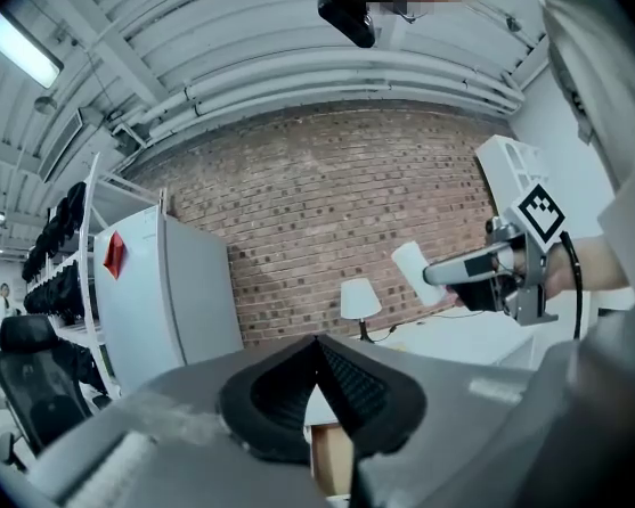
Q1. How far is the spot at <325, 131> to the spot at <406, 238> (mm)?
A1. 954 millimeters

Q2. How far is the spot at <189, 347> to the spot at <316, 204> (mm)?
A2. 993 millimeters

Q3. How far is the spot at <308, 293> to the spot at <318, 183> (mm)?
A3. 703 millimeters

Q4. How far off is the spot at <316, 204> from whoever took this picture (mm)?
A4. 1062 millimeters

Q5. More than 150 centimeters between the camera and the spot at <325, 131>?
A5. no

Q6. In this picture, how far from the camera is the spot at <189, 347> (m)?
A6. 0.515 meters

